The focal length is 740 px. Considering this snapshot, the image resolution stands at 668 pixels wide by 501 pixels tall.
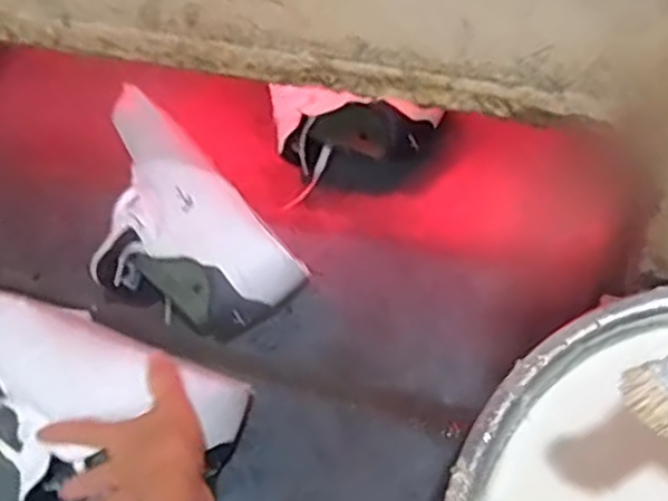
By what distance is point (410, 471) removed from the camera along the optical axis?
54.1cm

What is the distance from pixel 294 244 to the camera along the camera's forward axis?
69.2 cm

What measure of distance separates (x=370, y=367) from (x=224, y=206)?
0.182 m

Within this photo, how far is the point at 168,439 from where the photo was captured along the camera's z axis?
48.6cm

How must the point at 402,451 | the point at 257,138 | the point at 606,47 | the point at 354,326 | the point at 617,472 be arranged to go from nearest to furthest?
the point at 606,47, the point at 617,472, the point at 402,451, the point at 354,326, the point at 257,138

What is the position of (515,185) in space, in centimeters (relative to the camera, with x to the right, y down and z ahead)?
(16.2, -5.7, 63.2)

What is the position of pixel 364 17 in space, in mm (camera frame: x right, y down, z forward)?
(19, -129, 409)

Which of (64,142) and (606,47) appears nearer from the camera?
(606,47)

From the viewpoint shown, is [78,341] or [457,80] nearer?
[457,80]

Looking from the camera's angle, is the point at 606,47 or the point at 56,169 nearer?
the point at 606,47

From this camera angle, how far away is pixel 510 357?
57.0 cm

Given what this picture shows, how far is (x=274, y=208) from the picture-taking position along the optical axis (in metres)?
0.729

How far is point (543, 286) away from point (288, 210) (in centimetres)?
25.6

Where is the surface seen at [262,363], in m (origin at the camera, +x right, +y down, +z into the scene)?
(-0.057, 0.096, 0.642)

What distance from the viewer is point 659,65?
349mm

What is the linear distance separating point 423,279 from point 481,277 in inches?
2.06

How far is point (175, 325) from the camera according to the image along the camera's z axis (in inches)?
26.89

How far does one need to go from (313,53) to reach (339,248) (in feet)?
0.858

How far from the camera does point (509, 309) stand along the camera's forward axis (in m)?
0.591

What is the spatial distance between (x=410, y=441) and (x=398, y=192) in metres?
0.239

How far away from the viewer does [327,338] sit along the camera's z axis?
63.3 centimetres

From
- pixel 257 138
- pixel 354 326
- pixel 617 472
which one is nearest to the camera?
pixel 617 472
